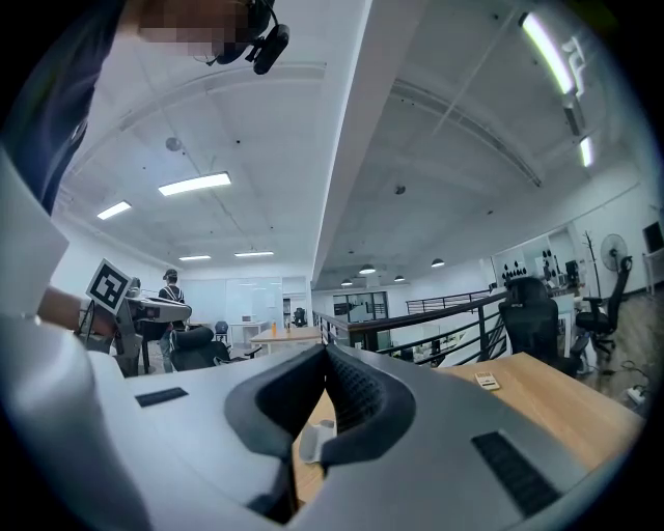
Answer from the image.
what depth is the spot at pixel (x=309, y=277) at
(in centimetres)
550.6 centimetres
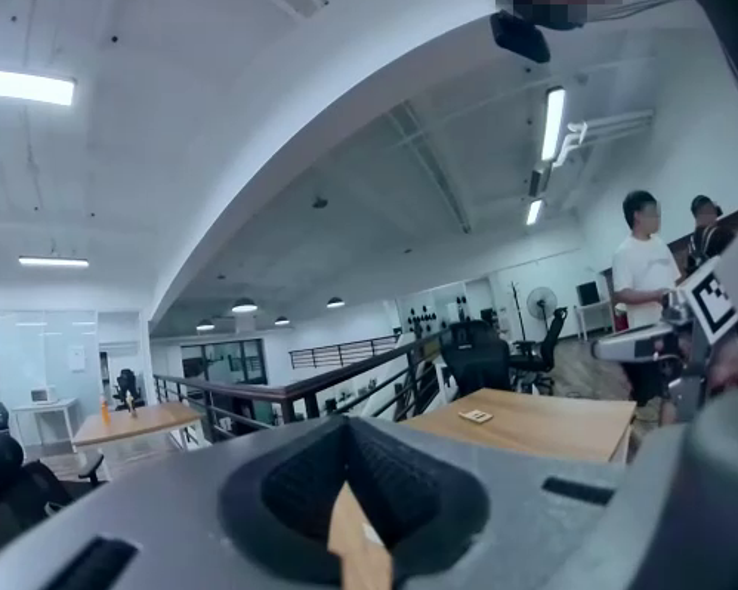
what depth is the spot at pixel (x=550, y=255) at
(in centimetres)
479.3 centimetres
